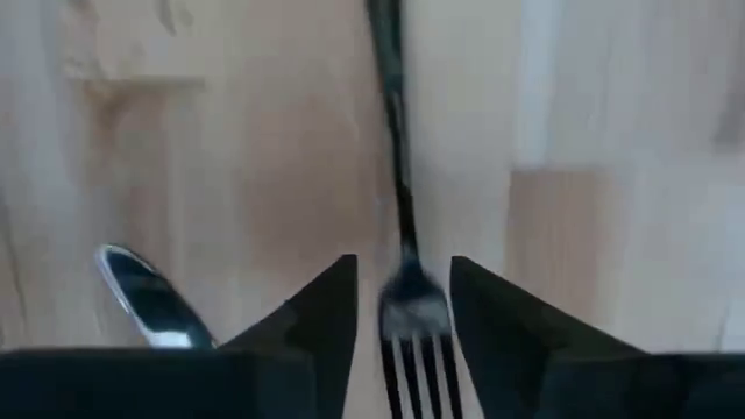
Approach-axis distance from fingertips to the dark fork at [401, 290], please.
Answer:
0.014 metres
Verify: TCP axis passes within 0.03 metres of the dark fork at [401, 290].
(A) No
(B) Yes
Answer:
(B)
